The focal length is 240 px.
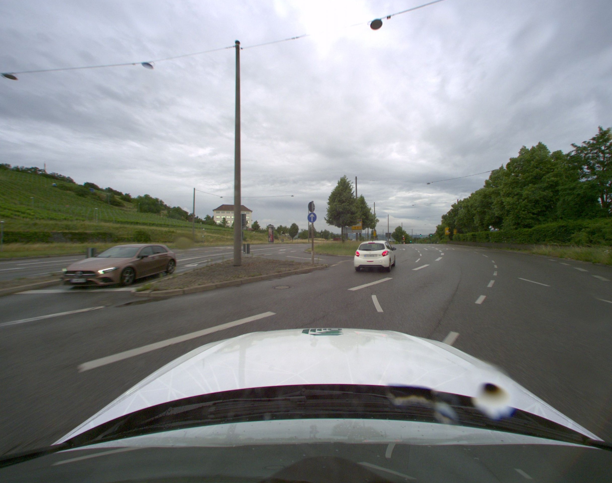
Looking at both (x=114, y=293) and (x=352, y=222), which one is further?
(x=352, y=222)

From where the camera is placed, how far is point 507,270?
34.9 ft

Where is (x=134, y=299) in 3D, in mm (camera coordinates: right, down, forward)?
(-4624, 1550, 6948)

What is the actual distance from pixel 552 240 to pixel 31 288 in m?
36.5

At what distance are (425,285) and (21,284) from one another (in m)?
13.1

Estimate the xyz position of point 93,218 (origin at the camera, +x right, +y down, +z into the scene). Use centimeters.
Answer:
(-6139, -666, 7441)

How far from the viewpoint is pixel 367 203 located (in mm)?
48165

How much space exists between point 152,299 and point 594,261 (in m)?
21.8

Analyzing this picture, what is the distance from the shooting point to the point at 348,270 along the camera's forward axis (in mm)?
12309

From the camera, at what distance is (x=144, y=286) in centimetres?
785

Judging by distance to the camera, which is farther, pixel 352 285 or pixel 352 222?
pixel 352 222

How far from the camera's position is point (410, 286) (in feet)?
24.8

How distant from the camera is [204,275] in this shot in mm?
10047

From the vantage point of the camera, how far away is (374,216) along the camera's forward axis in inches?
2318

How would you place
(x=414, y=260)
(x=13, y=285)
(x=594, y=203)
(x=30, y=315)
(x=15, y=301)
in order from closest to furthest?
(x=30, y=315) < (x=15, y=301) < (x=13, y=285) < (x=414, y=260) < (x=594, y=203)

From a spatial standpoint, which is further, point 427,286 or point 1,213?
point 1,213

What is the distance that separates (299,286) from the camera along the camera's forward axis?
26.7 feet

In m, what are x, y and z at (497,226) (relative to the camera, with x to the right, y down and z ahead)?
(31.04, -2.41, 37.80)

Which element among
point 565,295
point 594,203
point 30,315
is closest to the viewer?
point 30,315

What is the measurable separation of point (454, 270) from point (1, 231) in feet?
213

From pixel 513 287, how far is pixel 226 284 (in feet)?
30.4

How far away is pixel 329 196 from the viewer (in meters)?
37.1

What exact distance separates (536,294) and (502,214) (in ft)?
117
